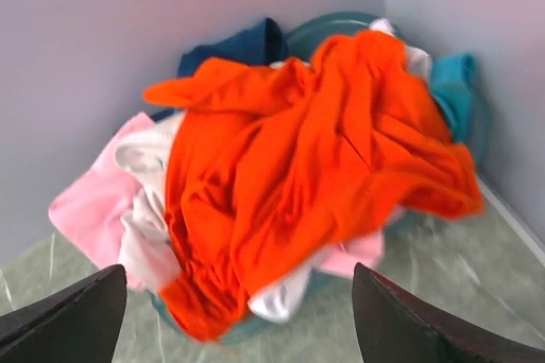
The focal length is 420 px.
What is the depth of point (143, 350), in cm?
47.3
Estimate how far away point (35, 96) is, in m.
0.404
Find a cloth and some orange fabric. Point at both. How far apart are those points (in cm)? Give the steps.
Cloth: pixel (454, 71), depth ~ 36.9 cm
Orange fabric: pixel (293, 161), depth ~ 38.4 cm
Gap in the image plane ~ 16.2 cm
Depth gap = 38.4 - 36.9 = 1.5 cm
Distance = sqrt(gap in the image plane**2 + depth gap**2) = sqrt(16.2**2 + 1.5**2) = 16.3 cm
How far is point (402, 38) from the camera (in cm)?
42.9
